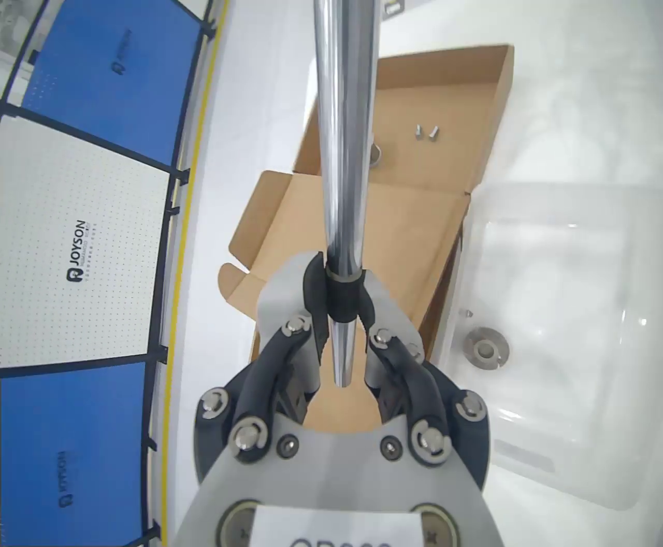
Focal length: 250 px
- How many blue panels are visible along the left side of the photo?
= Two blue panels are visible along the left side.
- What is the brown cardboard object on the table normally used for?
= It is normally used for packing, storing or shipping goods.
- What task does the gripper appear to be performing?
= The gripper appears to be holding and moving a shiny metal rod, possibly as part of a sorting or assembly task.
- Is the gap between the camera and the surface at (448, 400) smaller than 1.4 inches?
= No
